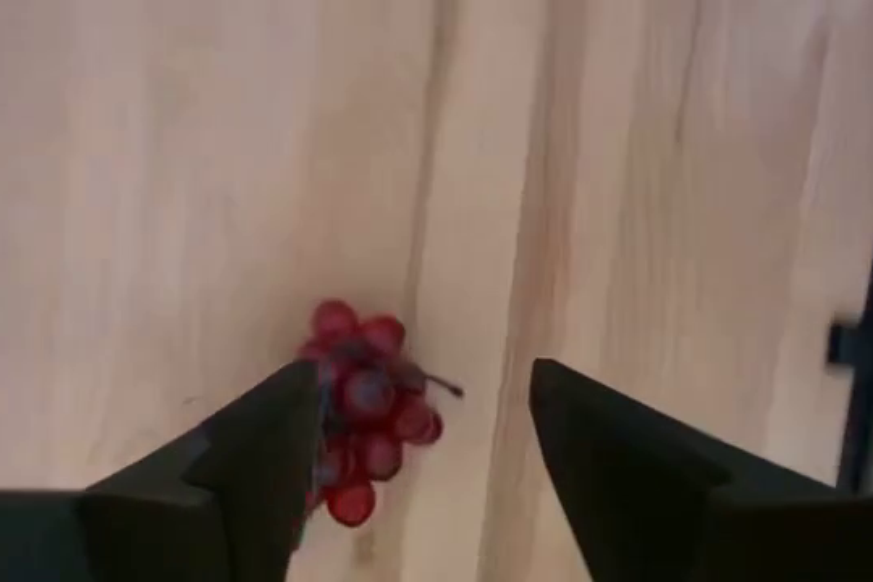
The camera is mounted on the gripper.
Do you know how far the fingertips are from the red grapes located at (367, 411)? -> 0.079 metres
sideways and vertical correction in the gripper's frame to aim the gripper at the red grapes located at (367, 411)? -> left 0.013 metres / down 0.046 metres
